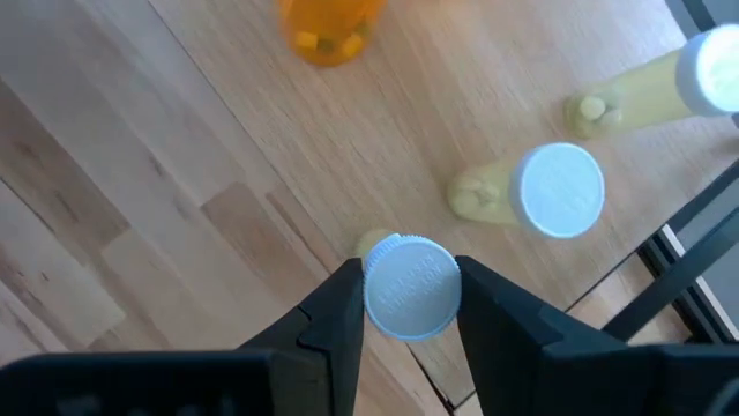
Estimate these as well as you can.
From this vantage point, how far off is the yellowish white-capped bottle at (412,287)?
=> 95mm, roughly.
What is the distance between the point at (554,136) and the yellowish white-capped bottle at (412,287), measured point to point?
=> Looks like 114mm.
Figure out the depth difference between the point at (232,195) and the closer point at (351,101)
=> Roughly 131mm.
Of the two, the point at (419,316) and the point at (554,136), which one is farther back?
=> The point at (554,136), it's more distant.
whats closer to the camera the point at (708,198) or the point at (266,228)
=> The closer one is the point at (708,198).
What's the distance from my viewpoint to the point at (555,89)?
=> 166mm from the camera.
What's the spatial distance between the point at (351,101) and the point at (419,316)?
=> Best guess: 93mm.
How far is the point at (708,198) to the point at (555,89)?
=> 102mm
